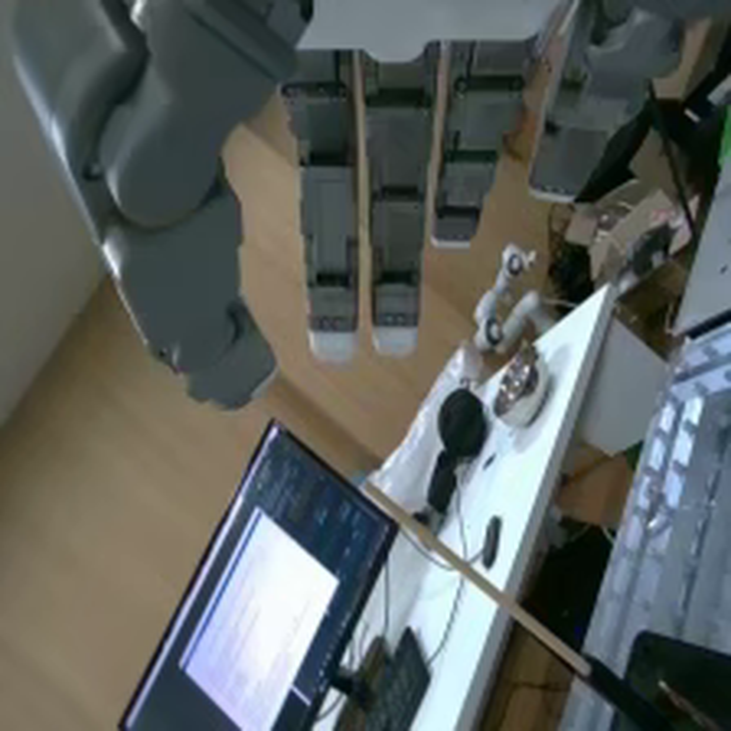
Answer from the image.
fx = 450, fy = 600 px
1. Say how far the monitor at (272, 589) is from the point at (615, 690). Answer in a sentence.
The monitor at (272, 589) and the point at (615, 690) are 0.79 m apart.
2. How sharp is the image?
Fairly soft and a bit blurry.
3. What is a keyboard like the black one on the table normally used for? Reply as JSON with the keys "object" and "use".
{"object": "keyboard", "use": "typing text and commands into a computer"}
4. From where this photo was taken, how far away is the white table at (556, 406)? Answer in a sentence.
The z-distance from the camera to the white table at (556, 406) is 0.70 m.
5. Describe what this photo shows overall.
A grey robotic hand with jointed fingers hangs over a room with a wood-toned floor. Below it, a white table holds a bowl, a keyboard and some cables next to a lit screen, with a white robot arm beyond. The right side is cluttered with boxes and other equipment.
